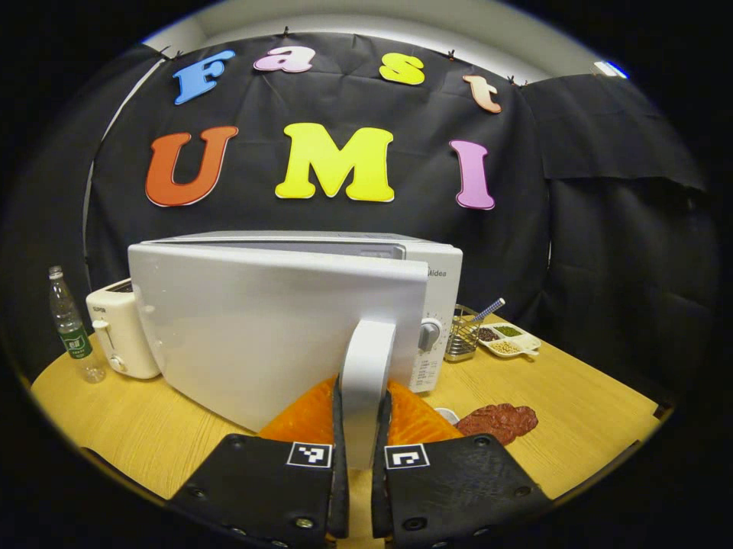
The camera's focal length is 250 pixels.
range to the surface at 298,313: 0.134 m.
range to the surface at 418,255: 0.249 m.
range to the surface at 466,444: 0.060 m.
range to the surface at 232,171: 0.556 m.
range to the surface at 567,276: 0.732 m.
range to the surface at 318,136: 0.602 m.
